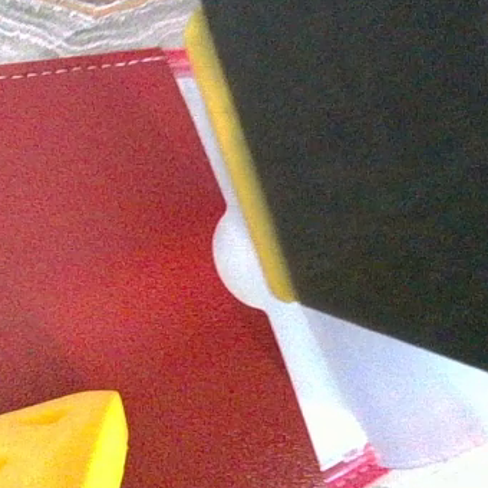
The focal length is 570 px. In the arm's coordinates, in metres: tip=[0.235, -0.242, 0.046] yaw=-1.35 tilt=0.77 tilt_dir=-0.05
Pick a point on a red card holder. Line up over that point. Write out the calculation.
Red card holder: at (53, 203)
Spot straight below the gripper: (281, 415)
Offset right in the image ≈ -0.048 m
Offset up in the image ≈ 0.042 m
Image right, in the arm's axes = (cos(yaw), sin(yaw)) = (cos(-1.35), sin(-1.35)) = (0.219, -0.976)
Image up, in the arm's axes = (-sin(yaw), cos(yaw)) = (0.976, 0.219)
Move = offset right * image right + offset up * image up = -0.048 * (0.219, -0.976) + 0.042 * (0.976, 0.219) = (0.030, 0.056) m
Target = tip + move = (0.235, -0.242) + (0.030, 0.056) = (0.265, -0.186) m
Distance to move = sqrt(0.030^2 + 0.056^2) = 0.064 m
Lined up before moving (within 0.02 m)? 0.064 >= 0.02, so no
